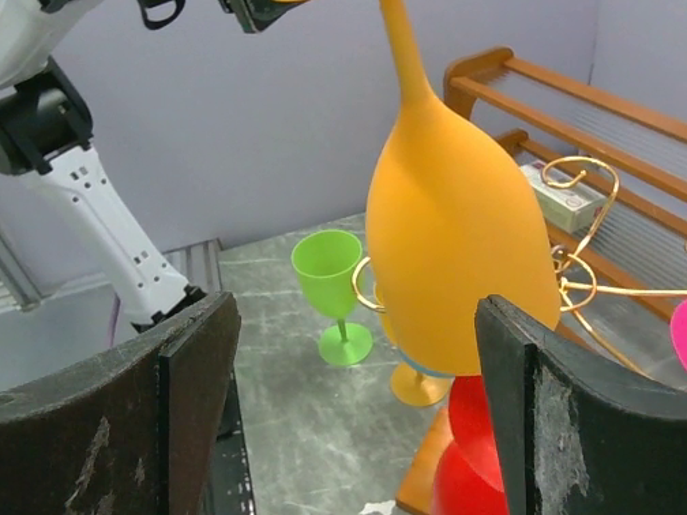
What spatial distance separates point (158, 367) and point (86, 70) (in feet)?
2.46

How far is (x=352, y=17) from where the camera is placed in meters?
0.77

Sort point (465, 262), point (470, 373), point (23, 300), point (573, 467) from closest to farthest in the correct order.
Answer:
point (573, 467), point (465, 262), point (470, 373), point (23, 300)

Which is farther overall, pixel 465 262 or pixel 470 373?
pixel 470 373

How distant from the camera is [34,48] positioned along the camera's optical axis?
41.3 centimetres

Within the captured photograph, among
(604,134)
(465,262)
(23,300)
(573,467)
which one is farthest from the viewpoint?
(23,300)

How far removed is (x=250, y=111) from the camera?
818 mm

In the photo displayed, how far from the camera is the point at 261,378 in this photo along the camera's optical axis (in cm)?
71.4

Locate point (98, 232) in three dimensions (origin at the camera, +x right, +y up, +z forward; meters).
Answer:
(-0.242, 0.026, 0.546)

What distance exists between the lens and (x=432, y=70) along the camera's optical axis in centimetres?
85.3

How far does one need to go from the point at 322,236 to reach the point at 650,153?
14.46 inches

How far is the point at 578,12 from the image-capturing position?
2.820 ft

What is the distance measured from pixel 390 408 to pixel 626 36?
70.0 centimetres

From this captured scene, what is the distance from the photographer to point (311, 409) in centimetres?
66.7

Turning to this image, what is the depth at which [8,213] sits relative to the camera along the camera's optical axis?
81.3 cm

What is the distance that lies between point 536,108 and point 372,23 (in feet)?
1.04

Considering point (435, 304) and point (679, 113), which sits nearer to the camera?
point (435, 304)

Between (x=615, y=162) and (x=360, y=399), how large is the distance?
0.40 meters

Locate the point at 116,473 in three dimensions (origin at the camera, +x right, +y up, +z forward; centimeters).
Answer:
(-3.3, -3.2, 8.2)

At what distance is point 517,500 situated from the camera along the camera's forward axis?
10.5 cm

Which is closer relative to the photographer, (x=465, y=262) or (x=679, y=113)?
(x=465, y=262)

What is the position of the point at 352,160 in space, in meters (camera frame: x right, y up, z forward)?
(0.016, 0.168, 0.917)

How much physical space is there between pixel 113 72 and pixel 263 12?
592mm
